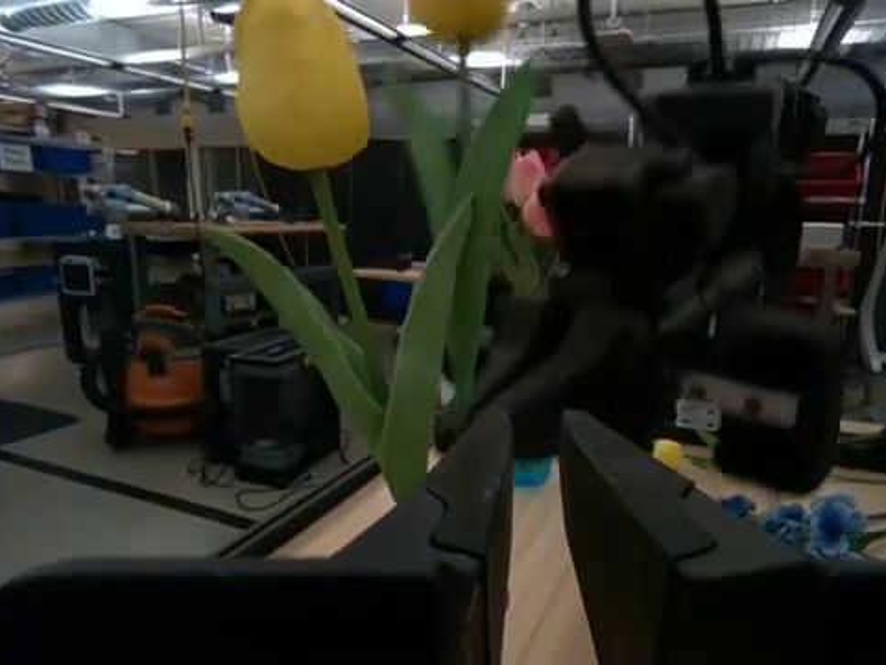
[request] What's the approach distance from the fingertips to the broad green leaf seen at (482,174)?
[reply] roughly 4.1 inches
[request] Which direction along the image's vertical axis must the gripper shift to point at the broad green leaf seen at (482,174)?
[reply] up
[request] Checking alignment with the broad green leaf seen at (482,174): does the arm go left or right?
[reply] left
